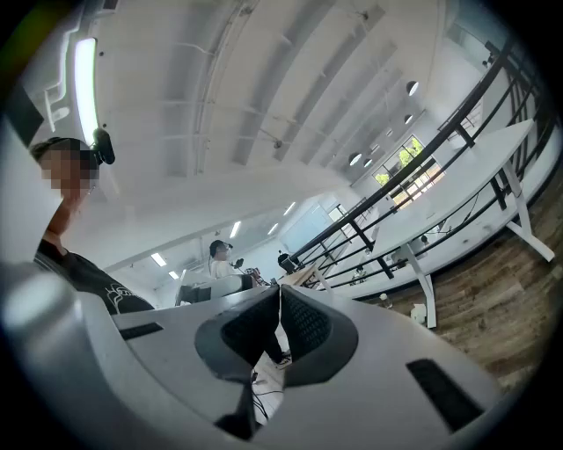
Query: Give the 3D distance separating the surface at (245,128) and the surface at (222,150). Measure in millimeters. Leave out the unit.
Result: 882
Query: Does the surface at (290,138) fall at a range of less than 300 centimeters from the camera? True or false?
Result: False
